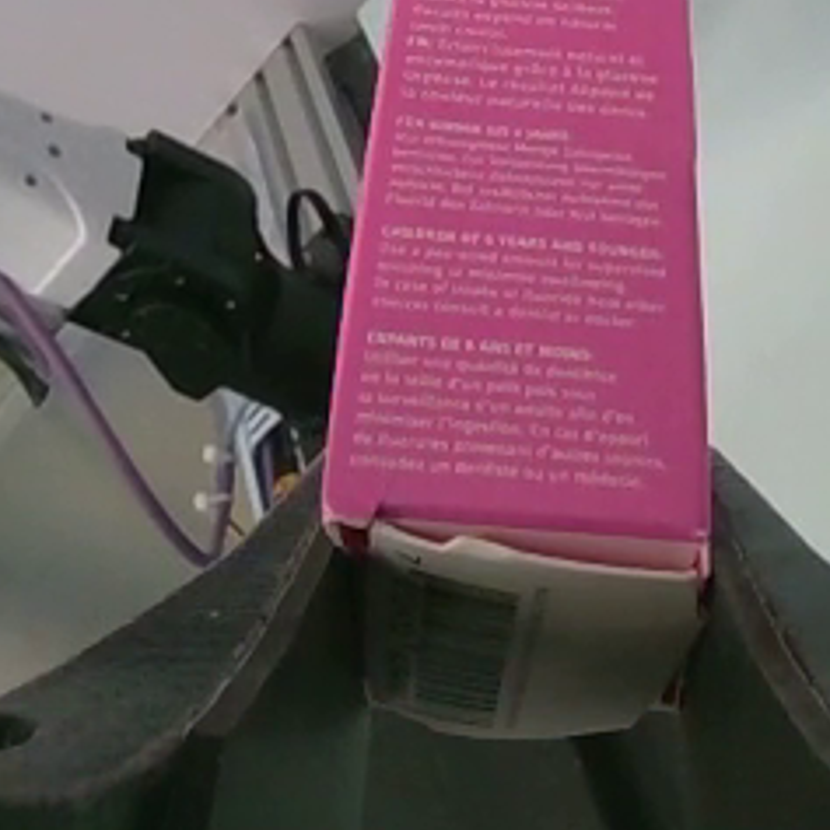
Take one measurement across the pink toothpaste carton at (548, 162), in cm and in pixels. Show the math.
True size ≈ 3.2 cm
Endpoints: (369, 162), (695, 162)
Size in pixels = 695 - 369 = 326 px
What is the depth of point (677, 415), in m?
0.118
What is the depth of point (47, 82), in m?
0.875
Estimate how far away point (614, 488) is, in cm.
11.4
